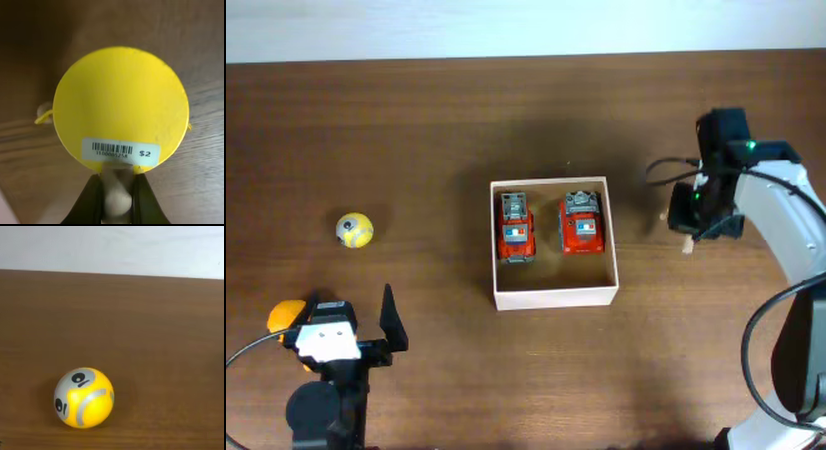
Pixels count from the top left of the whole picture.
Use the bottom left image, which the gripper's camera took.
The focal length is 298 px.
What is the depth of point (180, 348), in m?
0.416
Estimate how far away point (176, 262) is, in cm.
60.6
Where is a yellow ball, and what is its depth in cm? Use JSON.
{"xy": [83, 398], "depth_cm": 26.7}
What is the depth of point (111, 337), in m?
0.432
